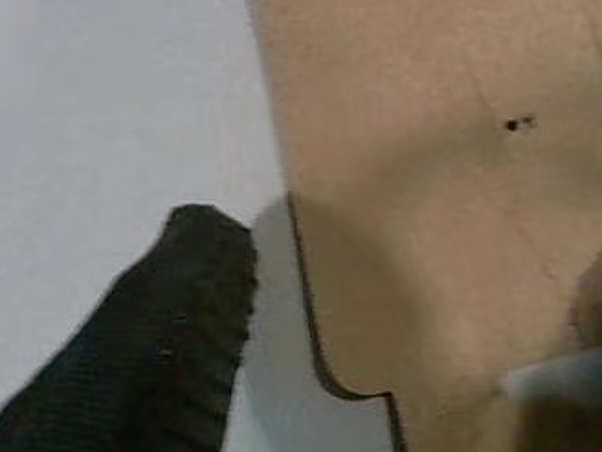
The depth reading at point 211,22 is 0.13 m.
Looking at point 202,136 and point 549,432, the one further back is point 202,136.
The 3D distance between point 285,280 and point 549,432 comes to 0.04 m.
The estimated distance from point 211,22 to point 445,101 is 0.04 m.
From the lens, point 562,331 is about 0.09 m away.
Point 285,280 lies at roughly 0.11 m from the camera.
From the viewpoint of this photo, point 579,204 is 0.10 m away.
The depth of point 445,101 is 0.11 m.
